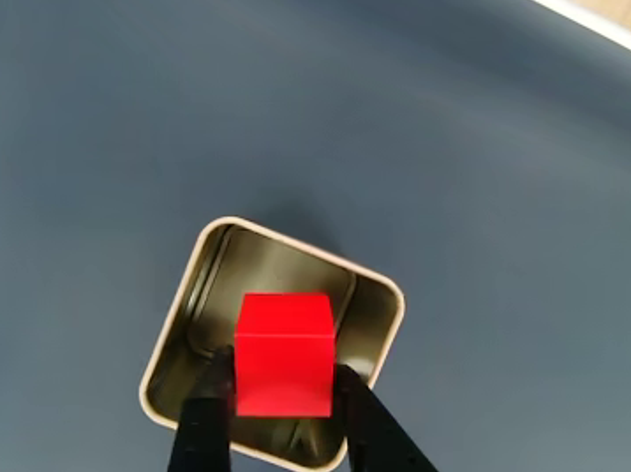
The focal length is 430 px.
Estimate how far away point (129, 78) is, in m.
0.24
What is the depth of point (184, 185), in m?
0.24
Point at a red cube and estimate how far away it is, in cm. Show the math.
Position in the image: (282, 353)
Edge pixels: (284, 293), (284, 418)
Apparent size = 418 - 293 = 125 px
Actual size ≈ 4.3 cm
Depth = focal length * actual size / apparent size = 430 * 4.3 / 125 = 14.8 cm
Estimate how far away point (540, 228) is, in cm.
25.1
